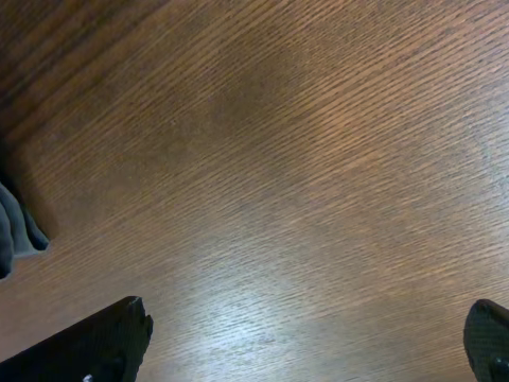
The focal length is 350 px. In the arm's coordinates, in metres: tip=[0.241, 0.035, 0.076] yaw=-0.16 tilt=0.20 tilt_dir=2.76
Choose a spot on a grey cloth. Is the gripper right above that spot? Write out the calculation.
Grey cloth: pixel (2, 222)
Spot straight below the gripper: (341, 193)
Gap right in the image ≈ -0.216 m
Gap up in the image ≈ -0.035 m
Image right, in the arm's axes = (cos(yaw), sin(yaw)) = (cos(-0.16), sin(-0.16)) = (0.987, -0.159)
Image up, in the arm's axes = (-sin(yaw), cos(yaw)) = (0.159, 0.987)
Move = gap right · image right + gap up · image up = -0.216 · (0.987, -0.159) + (-0.035) · (0.159, 0.987) = (-0.219, 0.000) m
Goal = tip + move = (0.241, 0.035) + (-0.219, 0.000) = (0.022, 0.035) m
Distance to move = √((-0.219)² + 0.000²) = 0.219 m
Lined up (within 0.02 m)? 0.219 ≥ 0.02, so no
